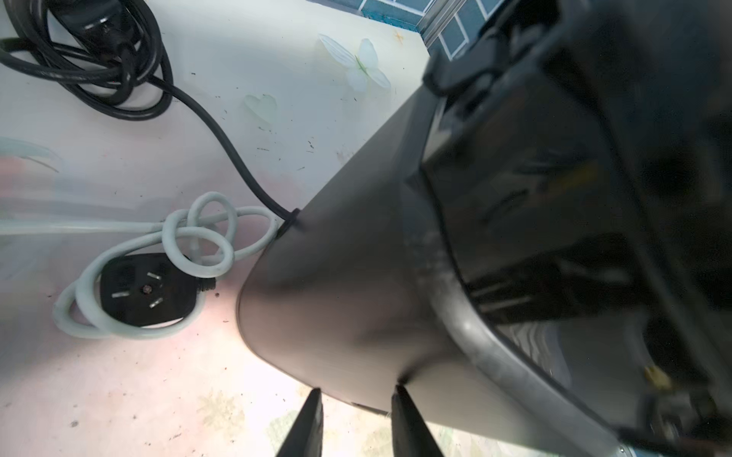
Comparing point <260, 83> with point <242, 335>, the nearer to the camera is point <242, 335>.
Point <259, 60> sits 10.8 inches from the camera.
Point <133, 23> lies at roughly 6.8 inches from the camera.
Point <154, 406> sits 6.4 inches from the camera.
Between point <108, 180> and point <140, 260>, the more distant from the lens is point <108, 180>.
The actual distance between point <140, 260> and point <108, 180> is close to 2.8 inches.
